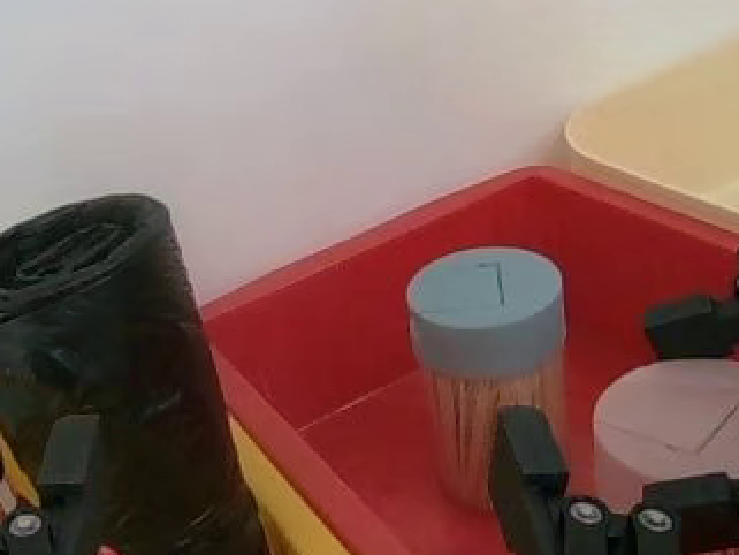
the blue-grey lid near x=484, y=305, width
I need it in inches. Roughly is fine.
It's about 2 inches across.
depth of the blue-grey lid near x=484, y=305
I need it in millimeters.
It's 298 millimeters away.
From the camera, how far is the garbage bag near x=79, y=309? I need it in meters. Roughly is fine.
Looks like 0.18 meters.
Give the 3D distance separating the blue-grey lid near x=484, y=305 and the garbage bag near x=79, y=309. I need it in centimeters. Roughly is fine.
Around 16 centimeters, point to point.
